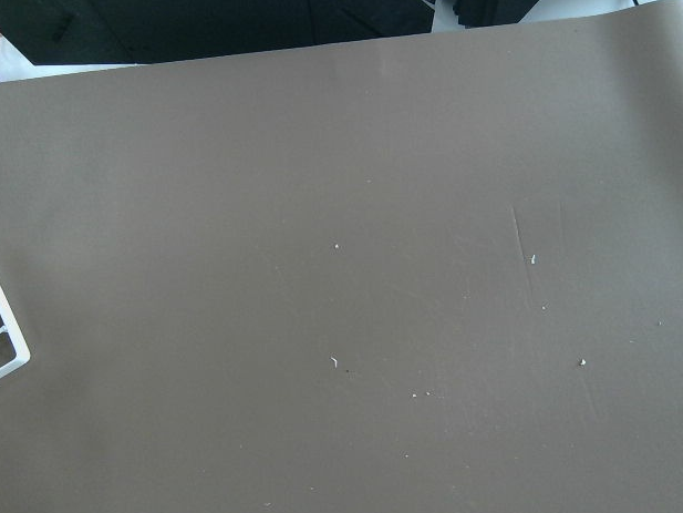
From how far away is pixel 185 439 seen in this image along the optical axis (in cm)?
36.5

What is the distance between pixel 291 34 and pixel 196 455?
0.361 metres

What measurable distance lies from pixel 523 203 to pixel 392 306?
130mm

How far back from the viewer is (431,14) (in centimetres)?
44.2

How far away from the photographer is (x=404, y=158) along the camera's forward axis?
41.1cm

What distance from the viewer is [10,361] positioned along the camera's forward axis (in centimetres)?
37.5

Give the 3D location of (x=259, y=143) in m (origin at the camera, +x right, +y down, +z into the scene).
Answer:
(-0.067, -0.092, 0.420)

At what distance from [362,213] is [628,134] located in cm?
22.1

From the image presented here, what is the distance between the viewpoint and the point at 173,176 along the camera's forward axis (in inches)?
16.40

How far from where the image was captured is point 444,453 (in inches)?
13.94

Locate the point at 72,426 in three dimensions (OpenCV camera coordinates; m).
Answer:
(-0.194, 0.122, 0.372)

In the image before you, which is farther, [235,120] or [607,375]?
[235,120]

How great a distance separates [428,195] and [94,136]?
279mm

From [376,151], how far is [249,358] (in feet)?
0.620

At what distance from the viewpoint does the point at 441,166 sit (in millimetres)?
407

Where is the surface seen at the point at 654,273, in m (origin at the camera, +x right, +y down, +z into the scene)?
(0.232, 0.012, 0.378)

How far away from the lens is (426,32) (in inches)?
18.20

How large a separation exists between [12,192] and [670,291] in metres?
0.516

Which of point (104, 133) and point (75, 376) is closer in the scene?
point (75, 376)

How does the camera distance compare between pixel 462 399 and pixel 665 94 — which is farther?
pixel 665 94

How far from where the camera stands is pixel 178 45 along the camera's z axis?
0.486 m
